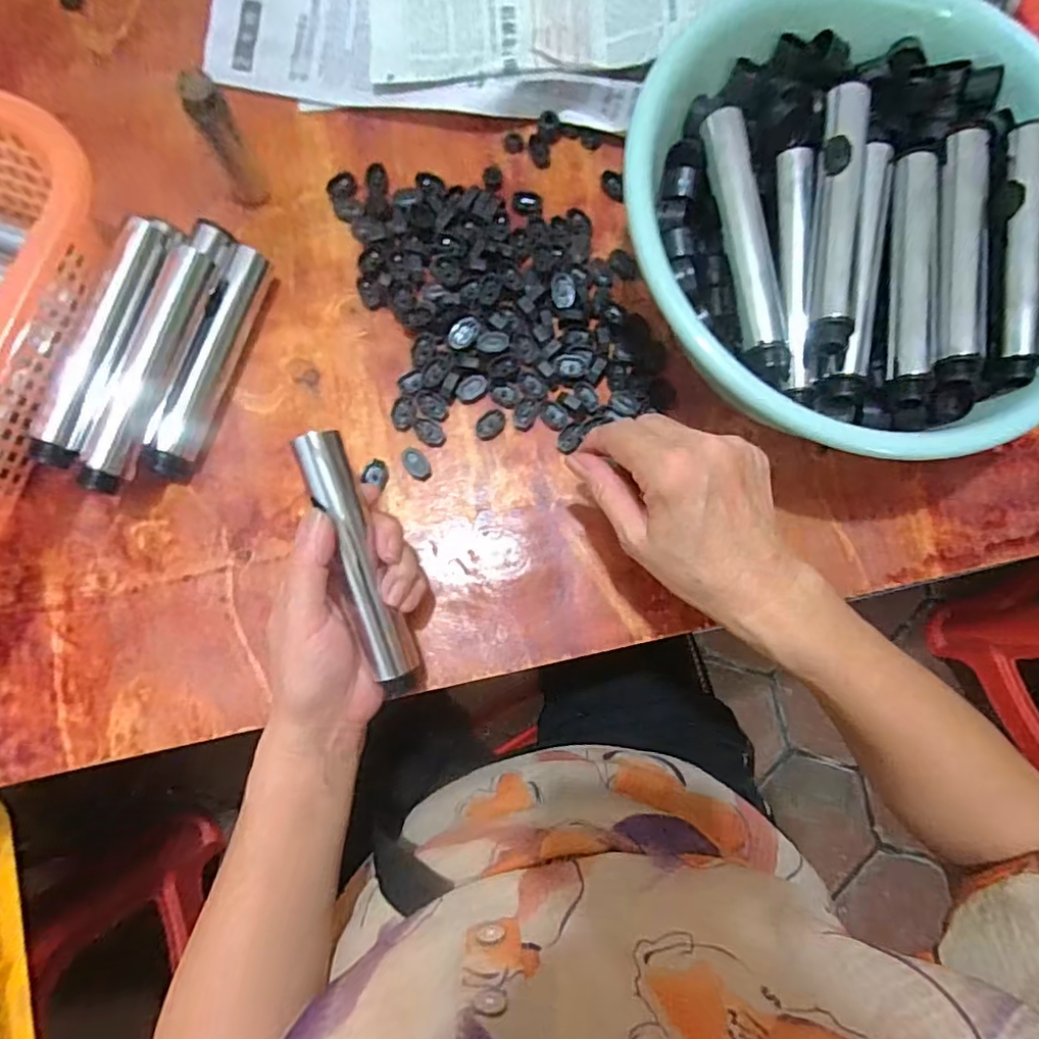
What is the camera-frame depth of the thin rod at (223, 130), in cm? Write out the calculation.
Opposite edges: (187, 70), (256, 207)
True span parallel to the image plane ≈ 9.3 cm
Span in the image = √((256 - 187)² + (207 - 70)²) = 153 px
Focal length ≈ 600 px
Depth = focal length × true span / span in the image = 600 × 9.3 / 153 = 36.5 cm
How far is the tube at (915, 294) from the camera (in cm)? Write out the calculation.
Opposite edges: (916, 151), (910, 406)
True span parallel to the image plane ≈ 15.2 cm
Span in the image = √((916 - 910)² + (406 - 151)²) = 255 px
Depth = focal length × true span / span in the image = 600 × 15.2 / 255 = 35.8 cm
